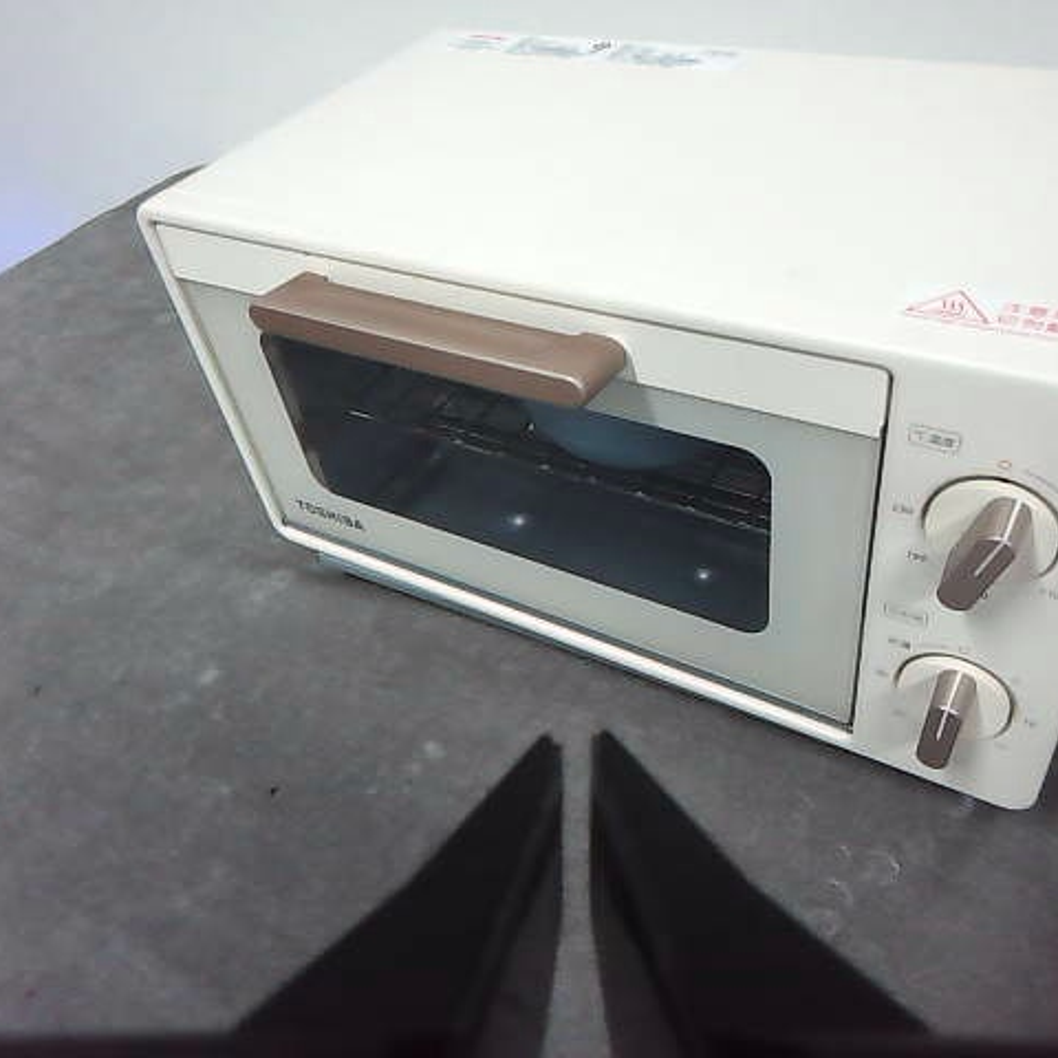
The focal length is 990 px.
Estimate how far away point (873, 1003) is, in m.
0.068
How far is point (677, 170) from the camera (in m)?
0.354
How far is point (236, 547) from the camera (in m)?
0.545
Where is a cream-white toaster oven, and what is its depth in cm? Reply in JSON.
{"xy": [737, 373], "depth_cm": 29.0}
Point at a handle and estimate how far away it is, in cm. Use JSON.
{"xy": [505, 358], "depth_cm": 30.2}
